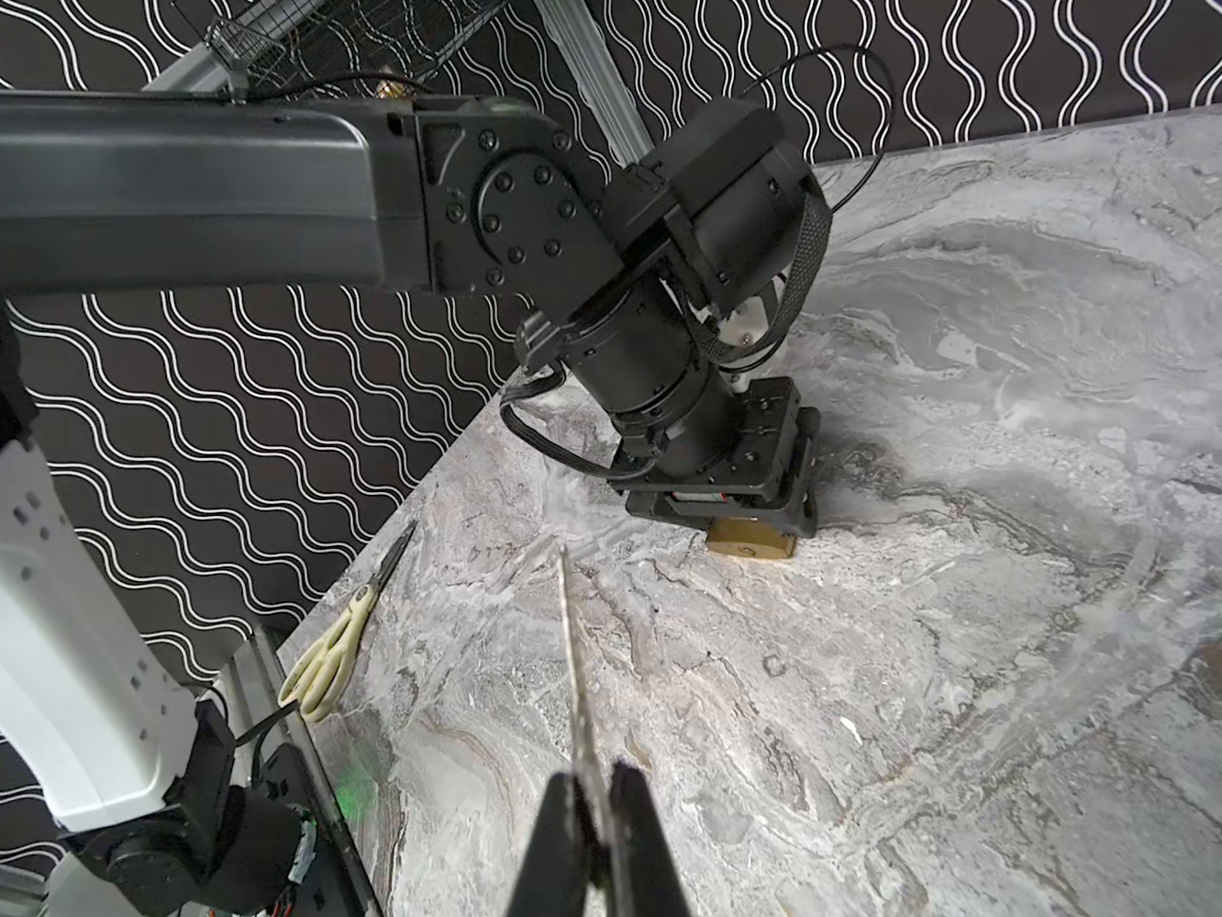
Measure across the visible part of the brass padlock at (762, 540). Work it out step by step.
Physical size ~ 5.7 cm
Edge pixels: (707, 533), (796, 545)
Size in the image = sqrt((796 - 707)**2 + (545 - 533)**2) = 90 px
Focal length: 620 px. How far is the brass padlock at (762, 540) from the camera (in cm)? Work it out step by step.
Depth = focal length * physical size / size in the image = 620 * 5.7 / 90 = 39.3 cm
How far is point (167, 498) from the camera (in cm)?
60.8
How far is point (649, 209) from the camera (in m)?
0.24
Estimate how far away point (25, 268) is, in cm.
20.2
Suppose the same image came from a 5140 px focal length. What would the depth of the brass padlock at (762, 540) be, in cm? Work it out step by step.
Depth = focal length * physical size / size in the image = 5140 * 5.7 / 90 = 325.5 cm
